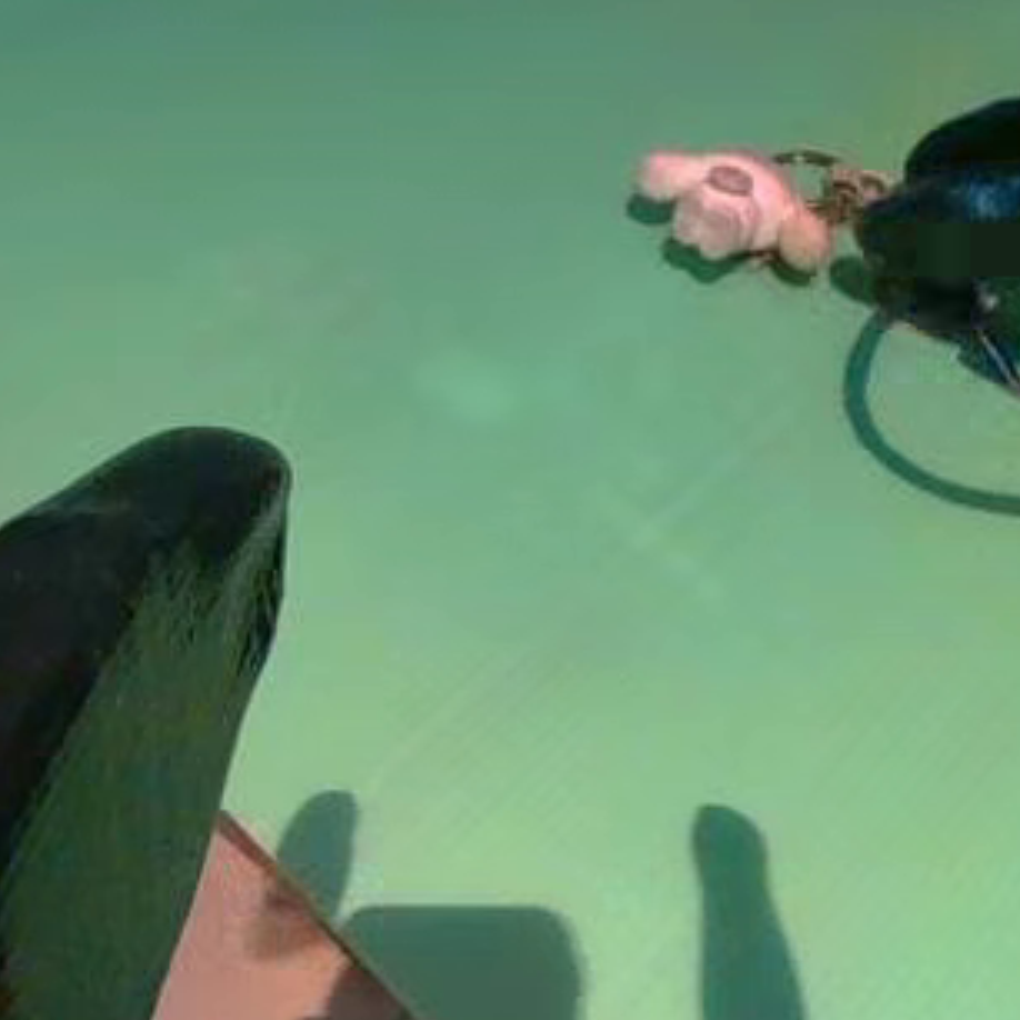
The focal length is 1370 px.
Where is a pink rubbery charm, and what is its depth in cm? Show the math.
Pixel: (735, 201)
Edges: (639, 192), (820, 218)
Span in the image = sqrt((820 - 639)^2 + (218 - 192)^2) = 183 px
Actual span: about 4.9 cm
Distance from the camera = focal length * actual span / span in the image = 1370 * 4.9 / 183 = 36.7 cm
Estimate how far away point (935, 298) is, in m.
0.361
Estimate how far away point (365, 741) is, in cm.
27.8
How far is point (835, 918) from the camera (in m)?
0.262
